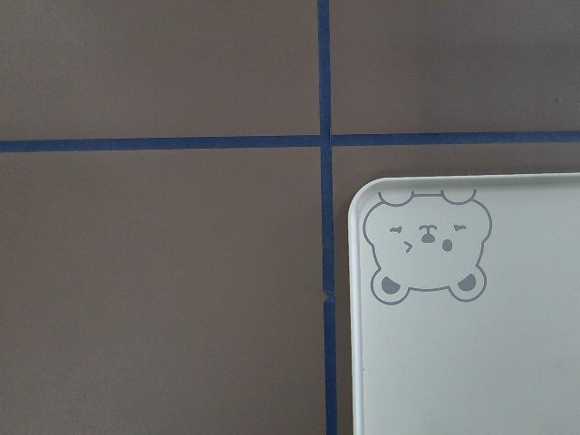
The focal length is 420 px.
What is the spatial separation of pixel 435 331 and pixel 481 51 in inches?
9.78

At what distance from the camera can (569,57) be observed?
36.9 centimetres

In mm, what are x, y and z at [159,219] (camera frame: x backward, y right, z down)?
(-363, -112, 0)

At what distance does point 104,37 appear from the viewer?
358mm

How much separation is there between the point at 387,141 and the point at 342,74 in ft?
0.229

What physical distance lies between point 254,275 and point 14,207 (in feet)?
0.696

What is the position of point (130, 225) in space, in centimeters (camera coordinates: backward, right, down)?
(-36.2, -13.7, 0.4)

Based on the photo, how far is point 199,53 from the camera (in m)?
0.360

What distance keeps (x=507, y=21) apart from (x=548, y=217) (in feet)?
0.576

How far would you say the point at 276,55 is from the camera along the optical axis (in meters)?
0.362

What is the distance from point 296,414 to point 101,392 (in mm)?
170

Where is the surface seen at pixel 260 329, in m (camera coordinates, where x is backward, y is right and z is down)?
(-0.367, -0.026, 0.095)

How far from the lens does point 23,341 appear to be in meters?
0.361

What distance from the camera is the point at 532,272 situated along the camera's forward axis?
0.372 m

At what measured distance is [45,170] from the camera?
1.177 feet

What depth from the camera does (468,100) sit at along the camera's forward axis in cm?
36.8

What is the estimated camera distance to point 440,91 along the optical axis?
14.45 inches

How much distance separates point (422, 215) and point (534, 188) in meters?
0.102
